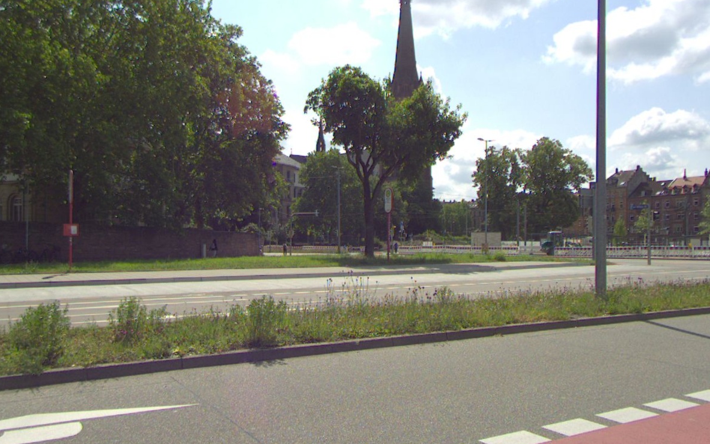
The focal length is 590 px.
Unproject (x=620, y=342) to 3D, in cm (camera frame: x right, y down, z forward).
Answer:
(356, 157, 860)

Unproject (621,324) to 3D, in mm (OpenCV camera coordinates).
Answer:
(4230, 1589, 10218)

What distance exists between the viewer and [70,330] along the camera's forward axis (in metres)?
7.11

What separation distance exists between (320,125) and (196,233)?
16970 millimetres

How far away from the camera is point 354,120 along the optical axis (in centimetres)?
3397

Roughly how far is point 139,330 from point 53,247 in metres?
29.8

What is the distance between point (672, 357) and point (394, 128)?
2695cm

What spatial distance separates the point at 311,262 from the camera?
25.9 metres

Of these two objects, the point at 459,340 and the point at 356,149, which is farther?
the point at 356,149

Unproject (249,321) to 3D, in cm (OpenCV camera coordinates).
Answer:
(-127, 115, 700)

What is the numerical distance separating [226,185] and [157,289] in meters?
27.5

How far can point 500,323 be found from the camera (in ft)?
30.7

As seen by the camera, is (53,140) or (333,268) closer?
(333,268)

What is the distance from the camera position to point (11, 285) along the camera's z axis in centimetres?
1599

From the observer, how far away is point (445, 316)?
9.08 m

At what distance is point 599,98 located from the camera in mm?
13144

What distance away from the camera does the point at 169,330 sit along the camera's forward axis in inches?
287

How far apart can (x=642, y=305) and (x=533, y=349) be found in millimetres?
5206

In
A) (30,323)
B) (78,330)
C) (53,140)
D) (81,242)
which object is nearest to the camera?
(30,323)

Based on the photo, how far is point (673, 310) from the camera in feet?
40.3

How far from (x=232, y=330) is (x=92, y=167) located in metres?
27.4

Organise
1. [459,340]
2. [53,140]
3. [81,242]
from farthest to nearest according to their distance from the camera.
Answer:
[81,242] > [53,140] > [459,340]
